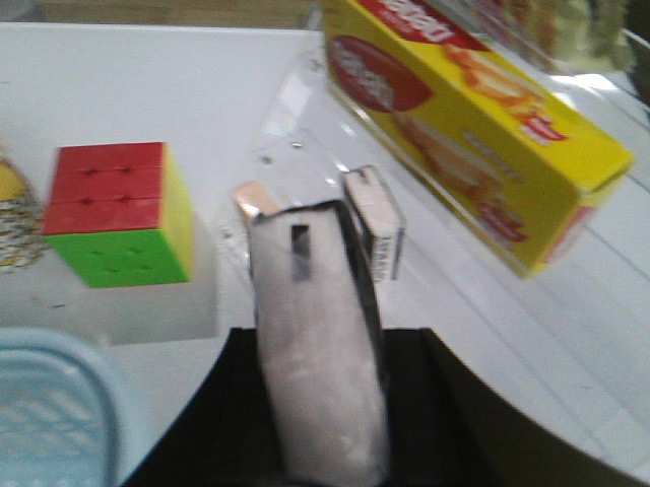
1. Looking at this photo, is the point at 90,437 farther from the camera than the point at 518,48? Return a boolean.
true
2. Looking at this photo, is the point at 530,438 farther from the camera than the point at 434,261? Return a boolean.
false
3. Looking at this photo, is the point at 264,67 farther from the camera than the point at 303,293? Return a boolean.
true
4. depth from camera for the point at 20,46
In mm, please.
Estimated at 634 mm.
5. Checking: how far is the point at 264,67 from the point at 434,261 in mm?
About 327 mm.
